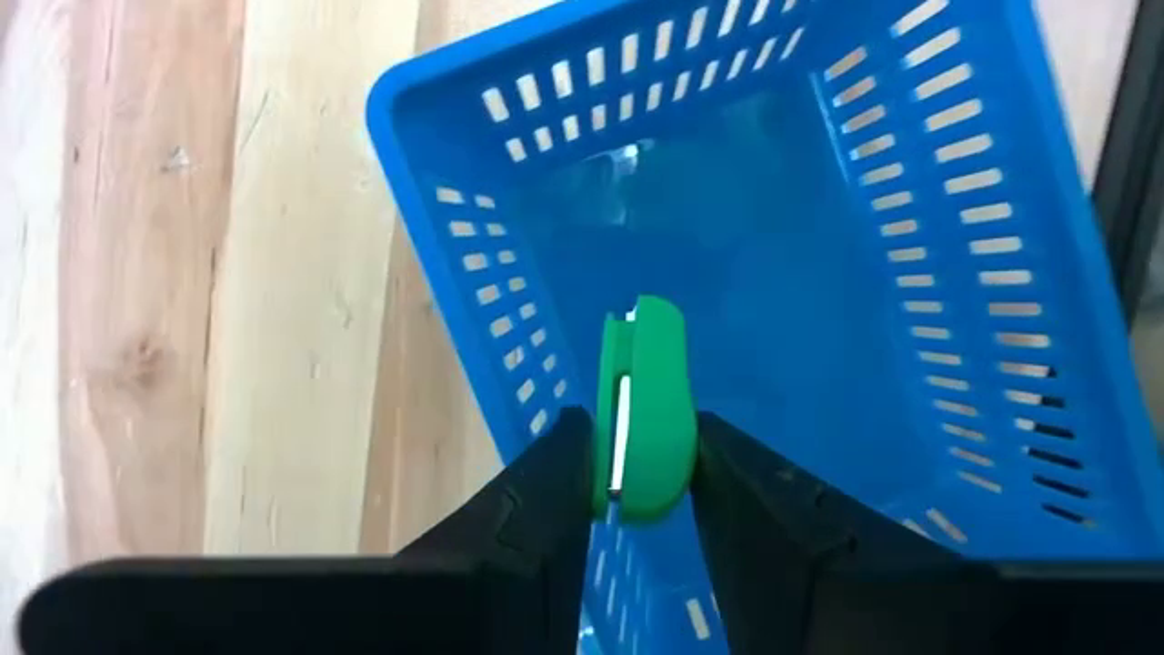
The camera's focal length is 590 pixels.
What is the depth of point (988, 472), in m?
0.158
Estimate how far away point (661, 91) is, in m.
0.136
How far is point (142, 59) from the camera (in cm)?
14.4
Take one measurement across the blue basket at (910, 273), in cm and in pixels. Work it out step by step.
True size: about 12.6 cm
Edges: (430, 279), (1110, 279)
Apparent size = 1110 - 430 = 680 px
